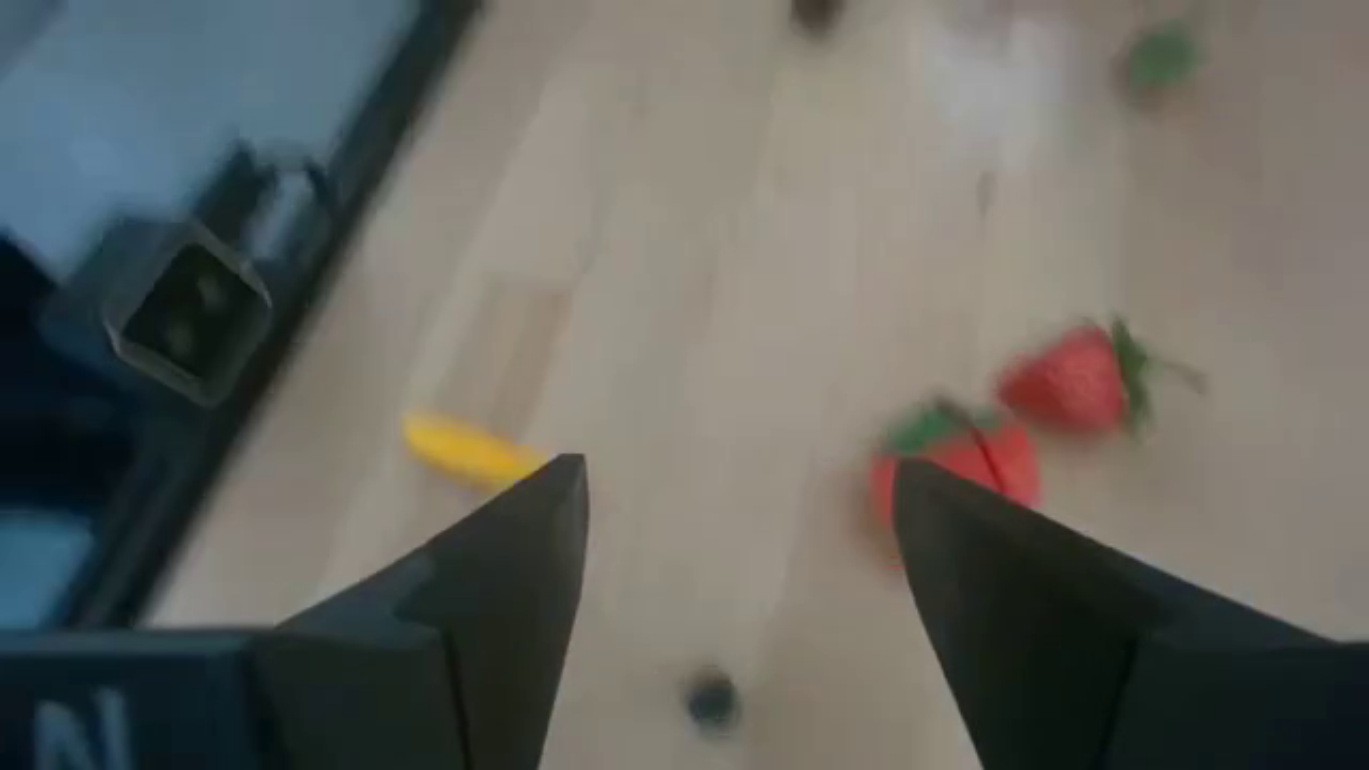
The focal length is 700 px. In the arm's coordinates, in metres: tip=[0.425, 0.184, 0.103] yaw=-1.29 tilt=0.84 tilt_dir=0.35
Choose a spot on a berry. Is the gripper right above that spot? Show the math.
Berry: pixel (706, 696)
Where the gripper would land: (744, 619)
Offset right in the image ≈ -0.011 m
Offset up in the image ≈ -0.022 m
Image right, in the arm's axes = (cos(yaw), sin(yaw)) = (cos(-1.29), sin(-1.29)) = (0.277, -0.961)
Image up, in the arm's axes = (-sin(yaw), cos(yaw)) = (0.961, 0.277)
Move = offset right * image right + offset up * image up = -0.011 * (0.277, -0.961) + (-0.022) * (0.961, 0.277) = (-0.024, 0.004) m
Goal = tip + move = (0.425, 0.184) + (-0.024, 0.004) = (0.401, 0.188) m
Distance to move = sqrt((-0.024)^2 + 0.004^2) = 0.024 m
Lined up (within 0.02 m)? 0.024 >= 0.02, so no
